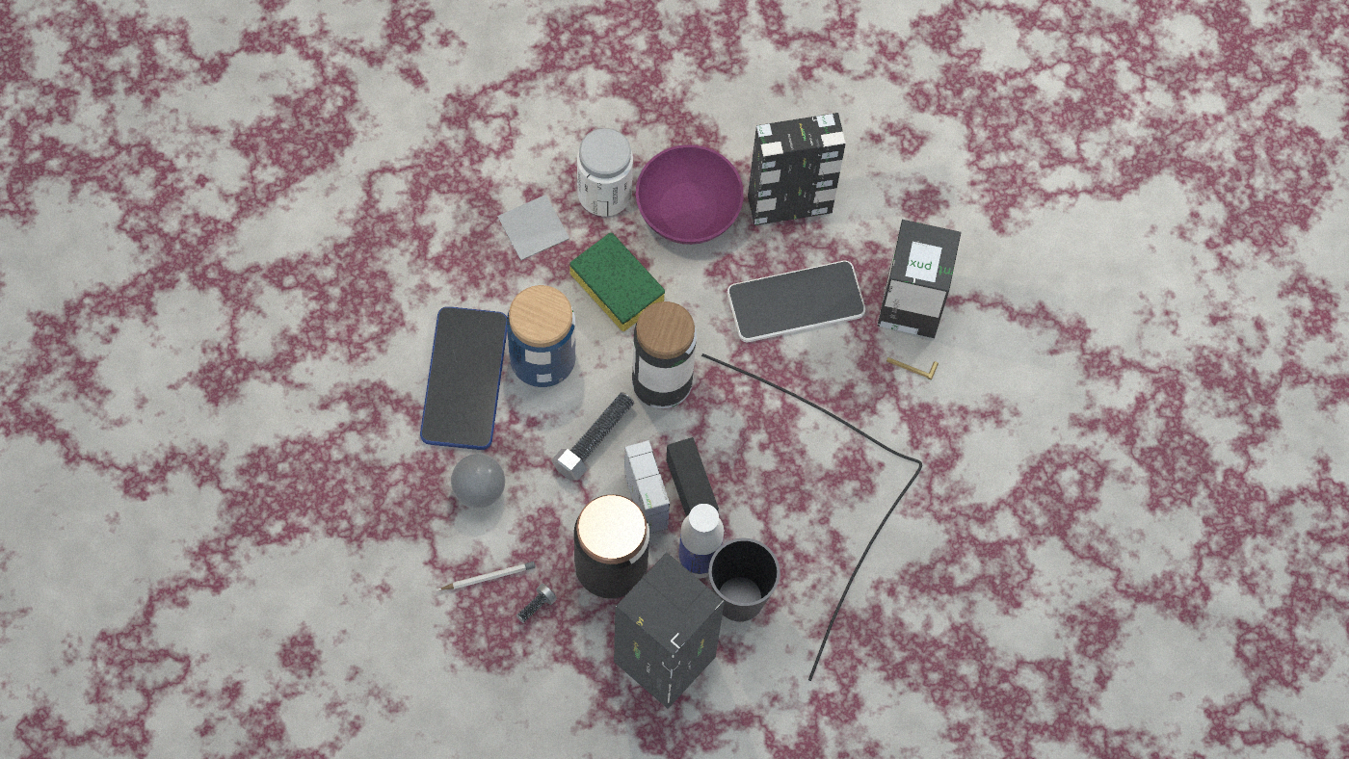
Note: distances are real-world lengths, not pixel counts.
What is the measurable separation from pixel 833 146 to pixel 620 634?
1.850ft

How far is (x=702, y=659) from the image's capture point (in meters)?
2.612

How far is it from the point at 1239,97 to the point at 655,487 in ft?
2.746

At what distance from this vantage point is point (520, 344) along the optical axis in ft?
8.795

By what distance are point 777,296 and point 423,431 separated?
411 millimetres

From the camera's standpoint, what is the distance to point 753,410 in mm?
2772

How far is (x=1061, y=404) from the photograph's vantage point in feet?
9.137

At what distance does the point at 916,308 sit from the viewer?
9.020ft

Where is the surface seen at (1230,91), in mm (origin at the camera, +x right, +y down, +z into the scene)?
(631, -327, 2936)

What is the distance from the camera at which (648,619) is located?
8.129ft

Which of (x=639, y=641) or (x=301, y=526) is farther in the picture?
(x=301, y=526)

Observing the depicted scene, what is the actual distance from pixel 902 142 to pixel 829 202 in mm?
129

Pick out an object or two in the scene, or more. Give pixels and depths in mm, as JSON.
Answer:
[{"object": "box", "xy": [647, 484], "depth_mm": 2649}, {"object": "sponge", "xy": [616, 280], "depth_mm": 2793}]

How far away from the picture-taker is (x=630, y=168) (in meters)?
2.781

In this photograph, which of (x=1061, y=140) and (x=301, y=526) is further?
(x=1061, y=140)

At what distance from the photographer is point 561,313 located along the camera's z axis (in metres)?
2.675

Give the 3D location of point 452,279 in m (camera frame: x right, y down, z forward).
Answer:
(-0.242, -0.109, 2.819)

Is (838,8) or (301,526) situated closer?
(301,526)
